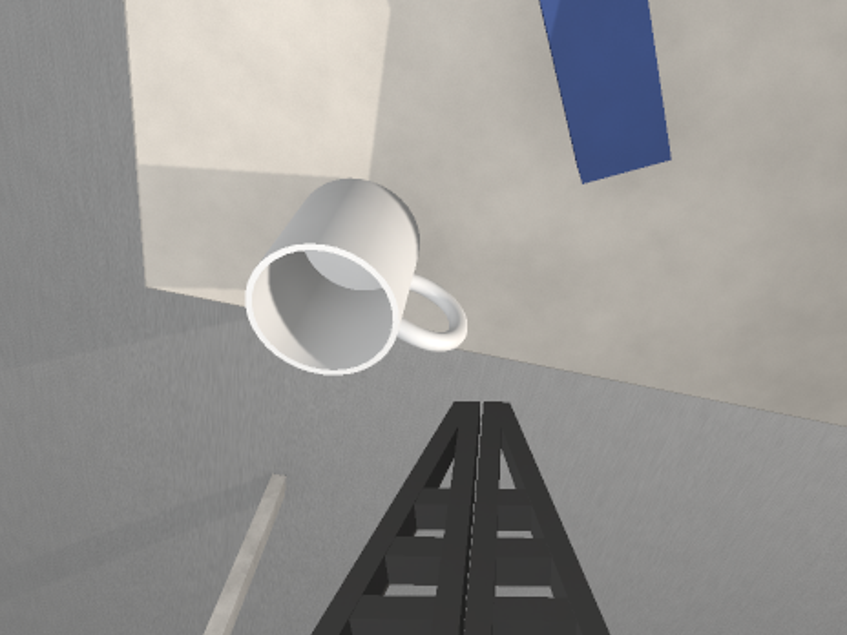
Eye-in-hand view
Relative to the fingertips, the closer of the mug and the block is the block.
